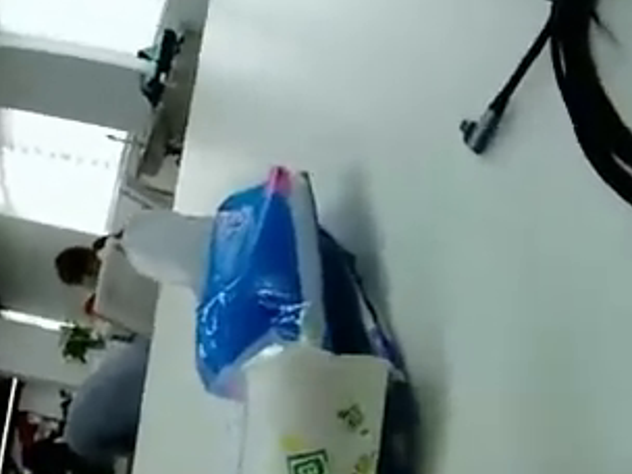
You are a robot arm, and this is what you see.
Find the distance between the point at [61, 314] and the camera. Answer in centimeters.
Looks like 462.0cm.

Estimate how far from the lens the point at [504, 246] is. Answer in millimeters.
Roughly 183mm from the viewpoint.

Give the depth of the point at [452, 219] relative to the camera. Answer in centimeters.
Maybe 21.7cm.

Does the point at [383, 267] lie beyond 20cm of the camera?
Yes.

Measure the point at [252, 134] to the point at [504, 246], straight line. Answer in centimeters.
Straight line: 45.4cm.

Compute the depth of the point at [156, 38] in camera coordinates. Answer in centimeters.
About 235.7cm.

